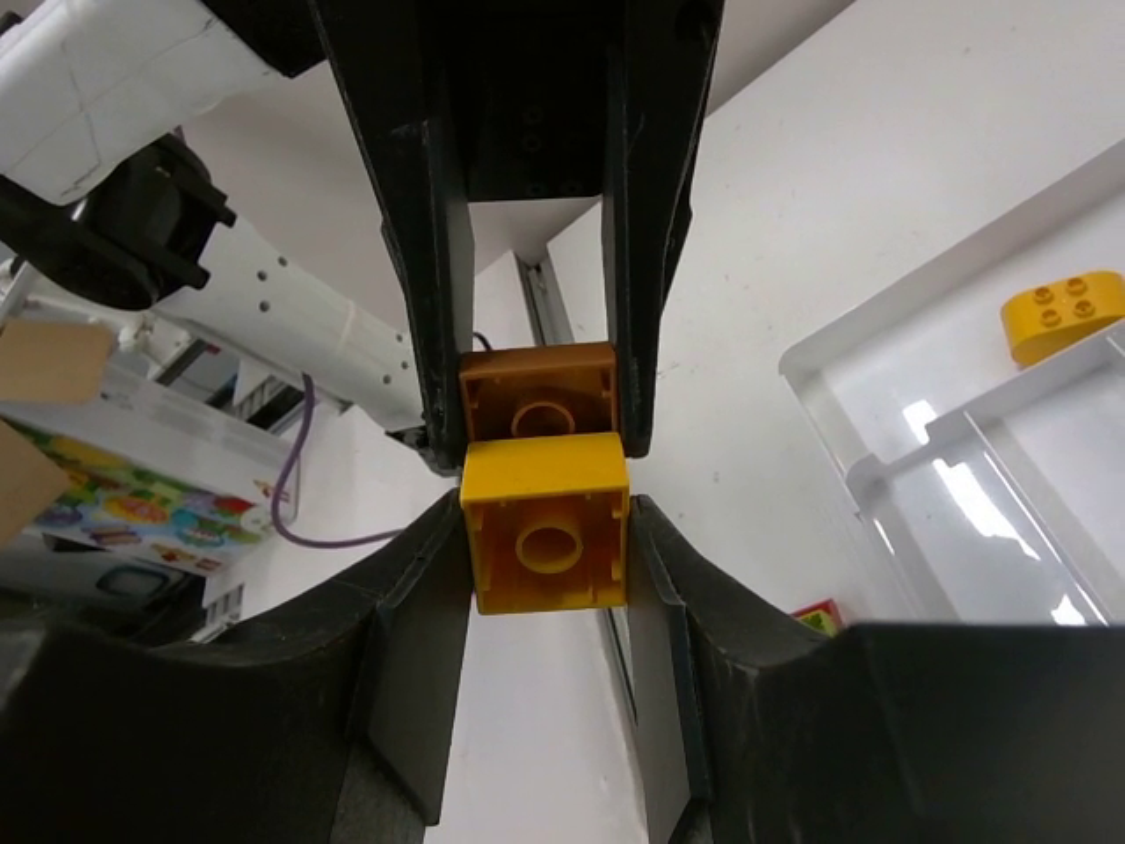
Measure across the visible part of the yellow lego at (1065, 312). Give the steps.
Real size ~ 3.6 cm
Endpoints: (1051, 284), (1078, 339)
Size in the image = sqrt((1078 - 1051)**2 + (339 - 284)**2) = 61 px
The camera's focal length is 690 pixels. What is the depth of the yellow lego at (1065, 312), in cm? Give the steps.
Distance = focal length * real size / size in the image = 690 * 3.6 / 61 = 40.7 cm
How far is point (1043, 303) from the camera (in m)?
0.394
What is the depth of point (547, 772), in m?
0.500
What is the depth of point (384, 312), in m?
0.850
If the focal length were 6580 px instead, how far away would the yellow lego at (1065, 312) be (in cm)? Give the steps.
Distance = focal length * real size / size in the image = 6580 * 3.6 / 61 = 388.3 cm
